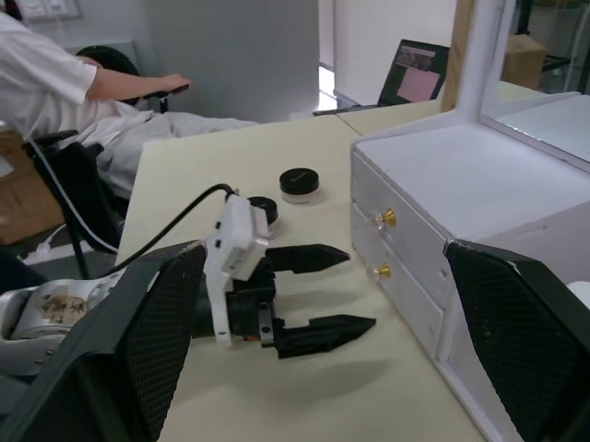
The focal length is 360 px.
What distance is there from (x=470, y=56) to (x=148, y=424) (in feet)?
1.190

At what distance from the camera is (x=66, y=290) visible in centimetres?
28.4

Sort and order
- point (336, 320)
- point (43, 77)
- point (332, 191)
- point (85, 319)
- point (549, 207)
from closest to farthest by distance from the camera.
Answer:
1. point (85, 319)
2. point (549, 207)
3. point (336, 320)
4. point (332, 191)
5. point (43, 77)

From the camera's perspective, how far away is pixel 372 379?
26.6 cm

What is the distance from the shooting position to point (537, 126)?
0.297 m

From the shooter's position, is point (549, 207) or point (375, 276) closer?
point (549, 207)

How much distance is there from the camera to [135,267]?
7.6 cm

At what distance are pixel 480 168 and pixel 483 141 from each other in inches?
2.06

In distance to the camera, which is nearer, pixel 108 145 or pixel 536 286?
pixel 536 286

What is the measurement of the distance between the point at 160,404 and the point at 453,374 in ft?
0.780

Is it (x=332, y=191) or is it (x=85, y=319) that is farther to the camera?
(x=332, y=191)

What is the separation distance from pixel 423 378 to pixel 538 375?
221mm

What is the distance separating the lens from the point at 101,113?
114.3 centimetres

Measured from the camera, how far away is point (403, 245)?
273 mm

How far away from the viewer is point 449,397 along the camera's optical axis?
0.826 feet

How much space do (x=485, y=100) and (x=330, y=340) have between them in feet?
0.866

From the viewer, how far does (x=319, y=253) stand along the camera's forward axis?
12.78 inches

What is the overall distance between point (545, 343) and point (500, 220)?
0.549 ft

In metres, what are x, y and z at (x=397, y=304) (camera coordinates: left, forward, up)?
(-0.086, 0.306, -0.074)

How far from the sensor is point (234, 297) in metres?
0.262

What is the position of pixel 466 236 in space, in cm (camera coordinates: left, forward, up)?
(-9.7, 20.6, -1.1)

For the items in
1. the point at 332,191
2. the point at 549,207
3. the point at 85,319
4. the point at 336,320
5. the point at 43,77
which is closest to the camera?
the point at 85,319

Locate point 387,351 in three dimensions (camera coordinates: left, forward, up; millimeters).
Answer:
(-72, 284, -106)
